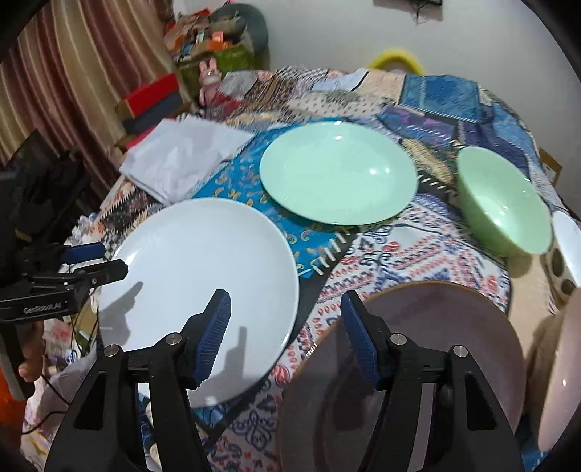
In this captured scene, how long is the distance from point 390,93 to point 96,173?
168.6 centimetres

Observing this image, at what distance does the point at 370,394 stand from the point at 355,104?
21.43 inches

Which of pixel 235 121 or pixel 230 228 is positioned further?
pixel 235 121

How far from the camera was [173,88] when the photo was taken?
2.416ft

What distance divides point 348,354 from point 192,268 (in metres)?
0.153

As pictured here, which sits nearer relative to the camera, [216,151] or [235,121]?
[216,151]

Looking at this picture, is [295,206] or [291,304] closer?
[291,304]

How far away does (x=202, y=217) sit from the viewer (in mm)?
218

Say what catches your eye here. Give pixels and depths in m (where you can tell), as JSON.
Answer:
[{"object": "green bowl", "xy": [505, 200]}, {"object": "large white plate", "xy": [196, 269], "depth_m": 0.197}, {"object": "mauve plate", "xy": [448, 314], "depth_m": 0.123}, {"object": "pinkish dish", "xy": [563, 363]}, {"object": "green plate", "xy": [338, 173], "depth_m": 0.251}, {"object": "folded white cloth", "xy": [182, 160], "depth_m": 0.563}]

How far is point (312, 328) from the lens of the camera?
15.9 cm

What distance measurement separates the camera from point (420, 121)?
0.317 metres

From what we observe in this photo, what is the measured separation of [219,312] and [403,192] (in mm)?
213

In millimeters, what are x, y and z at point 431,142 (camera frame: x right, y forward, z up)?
(239, 280, 160)

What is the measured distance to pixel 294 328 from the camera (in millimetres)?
162

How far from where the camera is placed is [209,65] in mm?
710

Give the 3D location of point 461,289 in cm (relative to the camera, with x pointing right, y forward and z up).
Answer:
(13.2, 12.6, -3.6)

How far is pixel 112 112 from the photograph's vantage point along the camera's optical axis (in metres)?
0.936

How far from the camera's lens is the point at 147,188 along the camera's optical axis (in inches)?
21.39
